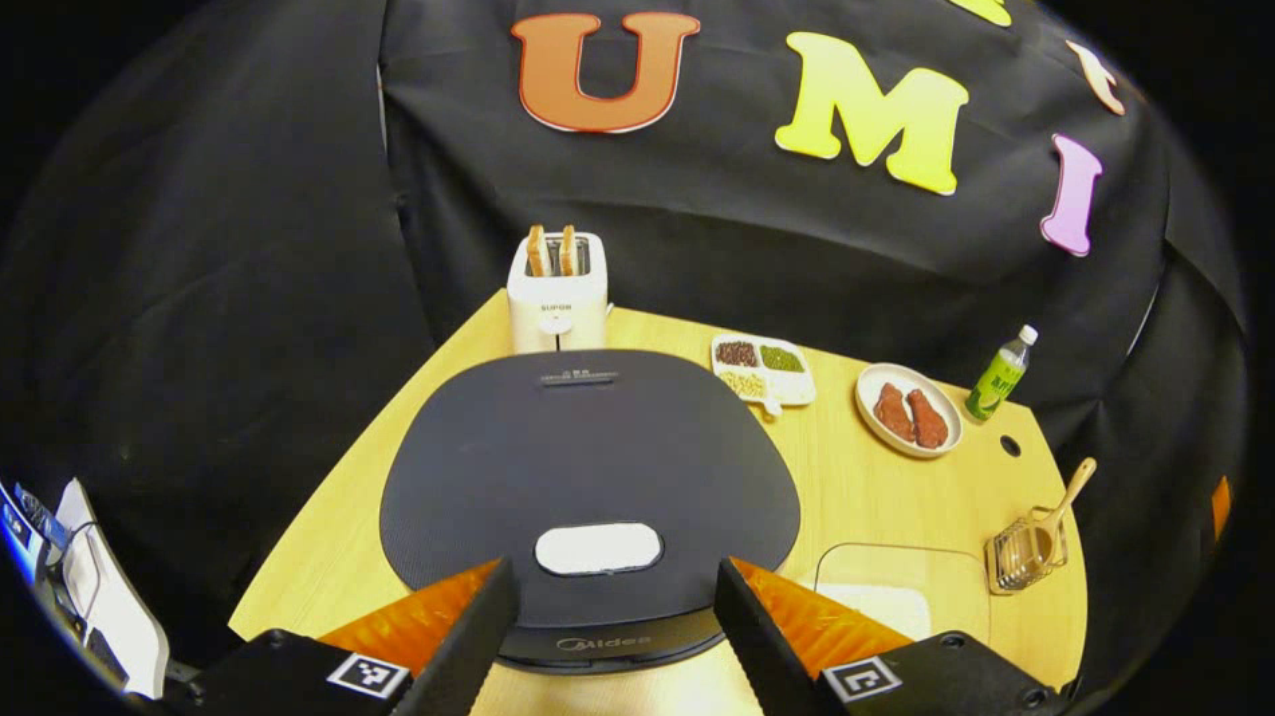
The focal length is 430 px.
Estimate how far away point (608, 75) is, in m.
0.522
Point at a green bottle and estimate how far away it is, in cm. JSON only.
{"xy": [999, 376], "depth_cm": 50.9}
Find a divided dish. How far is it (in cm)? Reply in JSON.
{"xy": [763, 366], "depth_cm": 62.5}
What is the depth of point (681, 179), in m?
0.646
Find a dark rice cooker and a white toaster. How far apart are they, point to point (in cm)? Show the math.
Dark rice cooker: pixel (589, 484), depth ≈ 19.7 cm
White toaster: pixel (557, 298), depth ≈ 45.2 cm
Gap across the image ≈ 18.0 cm
Depth gap = 45.2 - 19.7 = 25.5 cm
Straight-line distance = √(gap across the image² + depth gap²) = √(18.0² + 25.5²) = 31.2 cm
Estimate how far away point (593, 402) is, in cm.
24.5
